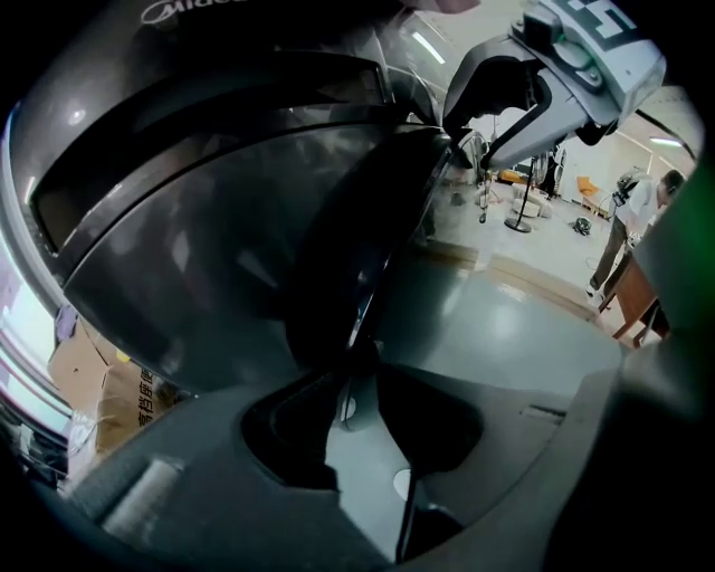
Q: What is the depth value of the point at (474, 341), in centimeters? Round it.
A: 64 centimeters.
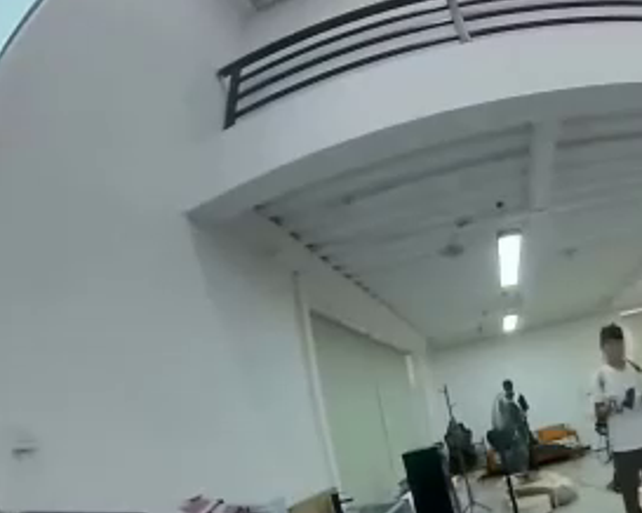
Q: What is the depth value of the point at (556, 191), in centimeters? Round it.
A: 248 centimeters.
